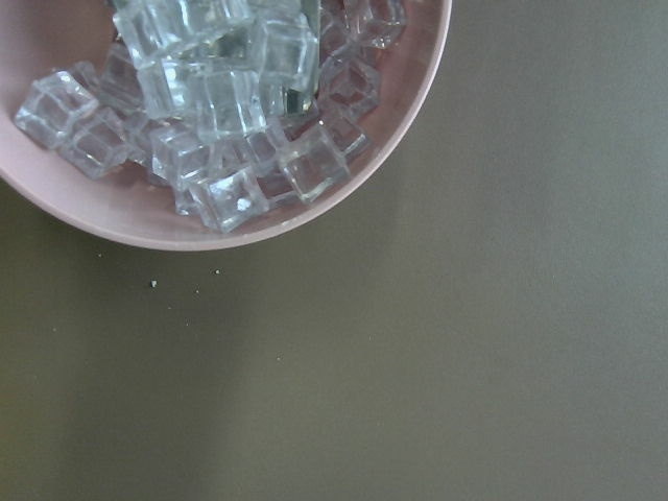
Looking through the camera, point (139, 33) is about 188 millimeters away.
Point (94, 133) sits 215 millimeters from the camera.
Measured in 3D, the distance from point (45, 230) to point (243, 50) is 172 millimeters.
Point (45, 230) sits 279 millimeters from the camera.
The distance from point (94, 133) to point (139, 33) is 52 millimeters.
